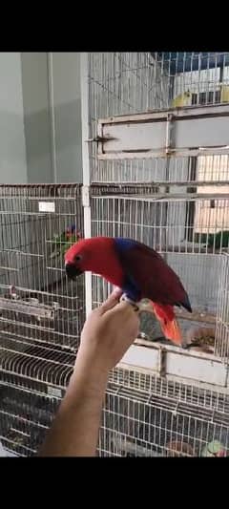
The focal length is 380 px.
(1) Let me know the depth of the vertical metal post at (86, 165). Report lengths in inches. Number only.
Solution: 46.3
